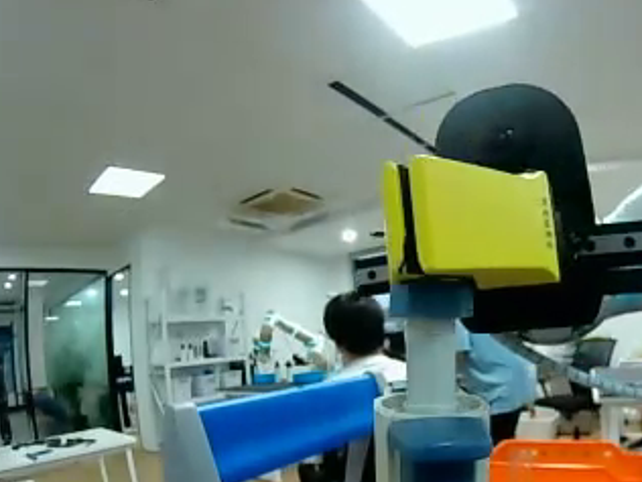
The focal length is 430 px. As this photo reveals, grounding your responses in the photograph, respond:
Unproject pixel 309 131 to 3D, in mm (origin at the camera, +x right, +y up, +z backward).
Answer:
(-114, 839, -3238)

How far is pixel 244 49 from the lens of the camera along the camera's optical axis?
2.255m

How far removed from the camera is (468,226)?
0.077 metres

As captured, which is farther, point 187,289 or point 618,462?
point 187,289

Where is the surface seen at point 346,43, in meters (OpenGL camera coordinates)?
(0.075, 1.114, -2.252)

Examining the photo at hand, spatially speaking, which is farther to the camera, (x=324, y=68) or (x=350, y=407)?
(x=324, y=68)

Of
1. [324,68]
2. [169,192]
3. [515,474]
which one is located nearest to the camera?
[515,474]

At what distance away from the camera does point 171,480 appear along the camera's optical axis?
0.296 meters

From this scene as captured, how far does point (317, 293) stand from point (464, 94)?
4.290 meters

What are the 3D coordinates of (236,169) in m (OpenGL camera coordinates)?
(-0.766, 0.655, -3.810)

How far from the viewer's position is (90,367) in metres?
5.241

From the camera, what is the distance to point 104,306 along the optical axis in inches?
219.35

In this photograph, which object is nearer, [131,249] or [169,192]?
[169,192]

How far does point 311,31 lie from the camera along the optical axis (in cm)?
214.8

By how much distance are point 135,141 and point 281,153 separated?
1.209 metres

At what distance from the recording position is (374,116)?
3059mm

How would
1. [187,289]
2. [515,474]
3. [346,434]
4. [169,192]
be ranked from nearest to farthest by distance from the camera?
[346,434]
[515,474]
[169,192]
[187,289]

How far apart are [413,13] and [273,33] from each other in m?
0.724

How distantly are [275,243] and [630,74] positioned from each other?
471.6 cm

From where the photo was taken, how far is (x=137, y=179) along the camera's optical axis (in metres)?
3.653

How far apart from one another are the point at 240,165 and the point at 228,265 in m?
2.075

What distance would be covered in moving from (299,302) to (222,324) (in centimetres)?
136.0

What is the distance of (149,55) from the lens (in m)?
2.172
